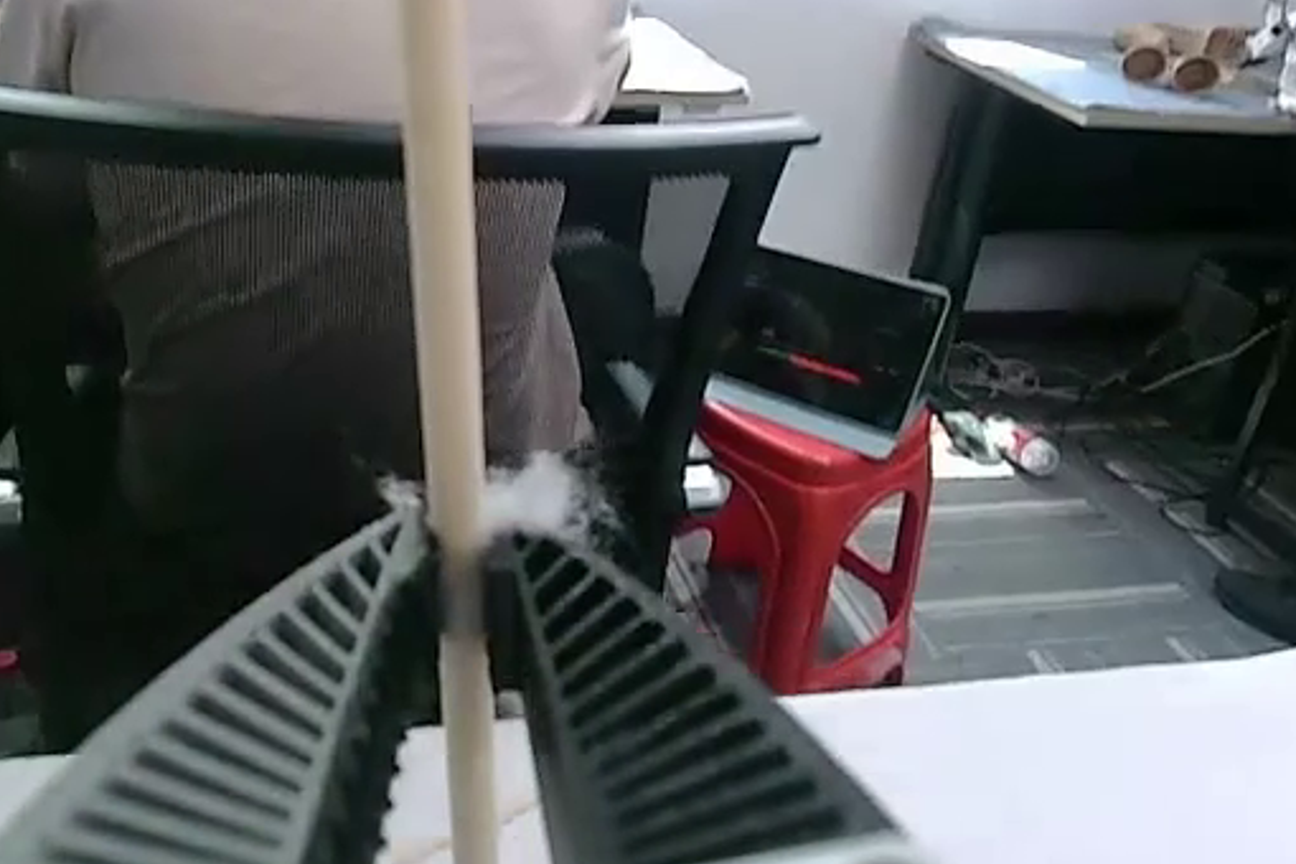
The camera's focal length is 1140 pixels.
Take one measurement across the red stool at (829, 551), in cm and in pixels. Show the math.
Actual size ≈ 27.1 cm
Edges: (711, 546), (919, 555)
Size in pixels = √((919 - 711)² + (555 - 546)²) = 208 px
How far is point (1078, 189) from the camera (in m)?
2.322
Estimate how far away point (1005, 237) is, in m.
2.450
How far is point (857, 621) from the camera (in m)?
1.651
